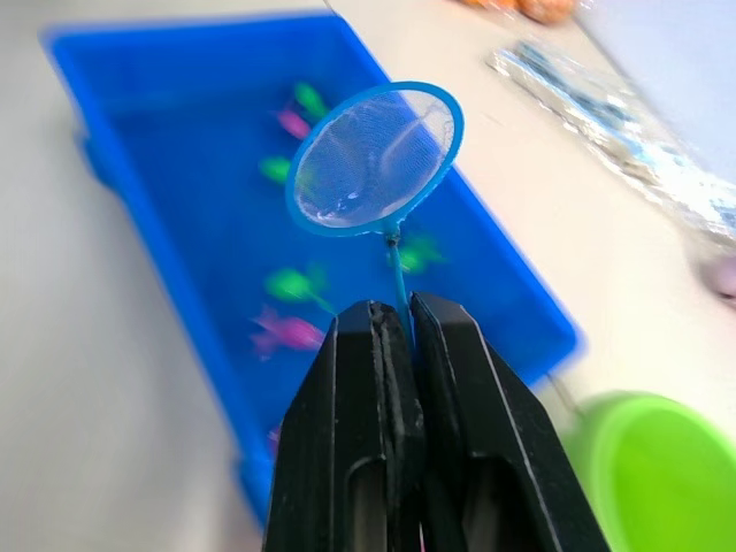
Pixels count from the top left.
What's the distance to pixel (461, 196) from the camera position?
[A] 5.3 inches [B] 11.1 inches [C] 2.6 inches [D] 23.0 inches
B
What's the distance to pixel (679, 414) from the camera position?
[A] 4.3 inches [B] 9.2 inches
B
What's the distance to pixel (413, 323) from the camera position?
[A] 3.3 inches [B] 2.1 inches
A
